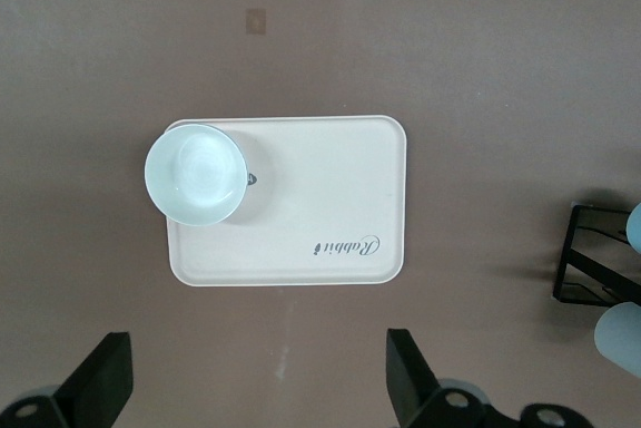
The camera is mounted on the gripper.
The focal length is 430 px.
**Question:** gripper cam: up or down to line up with the white bowl at pixel <194, 169>?
**Answer:** up

**Question:** How much more must the gripper move forward for its fingers to be level with the white bowl at pixel <194, 169>? Report lengths in inches.
**Answer:** 14.8

**Question:** What lateral offset separates the white bowl at pixel <194, 169> from the gripper's fingertips? Report lengths in inches. Count right as positive.
**Answer:** -4.2

